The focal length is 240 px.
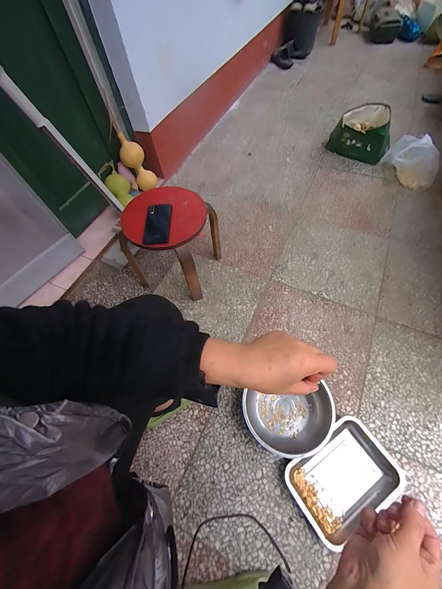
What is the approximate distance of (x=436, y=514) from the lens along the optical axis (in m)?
0.613

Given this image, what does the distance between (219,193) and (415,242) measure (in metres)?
0.934

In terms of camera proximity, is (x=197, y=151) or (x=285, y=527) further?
(x=197, y=151)

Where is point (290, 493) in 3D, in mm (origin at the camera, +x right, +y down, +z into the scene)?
(184, 527, 648)

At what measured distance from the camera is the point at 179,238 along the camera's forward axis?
0.719m

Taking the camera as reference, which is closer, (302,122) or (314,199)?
(314,199)

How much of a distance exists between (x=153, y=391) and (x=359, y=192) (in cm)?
136.7

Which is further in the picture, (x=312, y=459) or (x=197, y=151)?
(x=197, y=151)

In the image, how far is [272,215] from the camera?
118.5cm

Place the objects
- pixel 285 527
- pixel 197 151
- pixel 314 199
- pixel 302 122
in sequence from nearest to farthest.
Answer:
pixel 285 527
pixel 314 199
pixel 197 151
pixel 302 122

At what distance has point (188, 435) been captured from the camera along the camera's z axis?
2.373 ft

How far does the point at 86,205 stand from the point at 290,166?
3.592 ft

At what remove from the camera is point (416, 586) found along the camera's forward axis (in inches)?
8.97

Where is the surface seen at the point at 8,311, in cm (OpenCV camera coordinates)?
(-22.5, 1.8, 25.9)

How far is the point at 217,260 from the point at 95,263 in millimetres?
519

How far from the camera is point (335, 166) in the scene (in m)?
1.374

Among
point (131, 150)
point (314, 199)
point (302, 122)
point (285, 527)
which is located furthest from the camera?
point (302, 122)

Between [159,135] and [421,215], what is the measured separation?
1298 millimetres

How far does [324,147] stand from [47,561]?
1861 mm

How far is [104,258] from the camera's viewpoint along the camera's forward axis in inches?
41.39

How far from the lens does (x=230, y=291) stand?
96.7 cm

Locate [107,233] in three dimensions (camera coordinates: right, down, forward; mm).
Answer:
(-524, -282, 1132)

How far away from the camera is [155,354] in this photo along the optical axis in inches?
11.51
